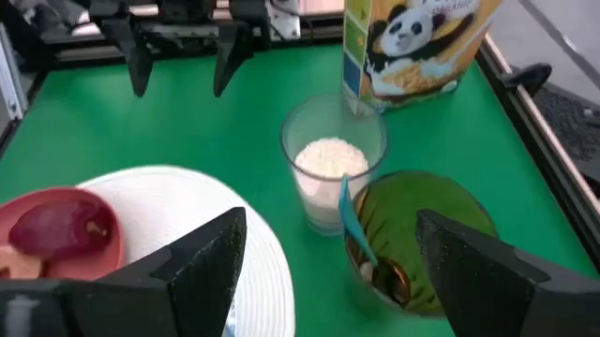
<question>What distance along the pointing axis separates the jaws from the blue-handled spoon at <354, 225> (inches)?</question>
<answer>2.7 in.</answer>
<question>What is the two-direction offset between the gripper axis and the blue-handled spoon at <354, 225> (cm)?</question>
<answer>Right by 2.2 cm, then down by 4.3 cm.</answer>
